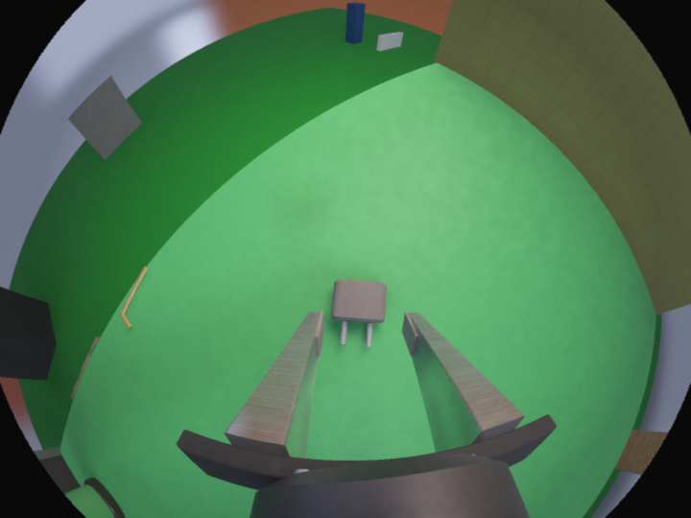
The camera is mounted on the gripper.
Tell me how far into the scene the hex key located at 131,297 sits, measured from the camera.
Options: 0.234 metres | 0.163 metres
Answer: 0.163 metres
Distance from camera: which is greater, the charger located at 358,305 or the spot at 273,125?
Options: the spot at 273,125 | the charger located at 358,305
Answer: the spot at 273,125
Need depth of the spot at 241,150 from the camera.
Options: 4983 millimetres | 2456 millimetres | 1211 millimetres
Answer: 1211 millimetres
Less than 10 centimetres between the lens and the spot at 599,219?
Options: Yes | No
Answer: No
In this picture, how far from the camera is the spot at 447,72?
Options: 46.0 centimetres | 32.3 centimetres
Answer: 32.3 centimetres
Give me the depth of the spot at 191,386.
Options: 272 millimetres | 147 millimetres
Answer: 147 millimetres
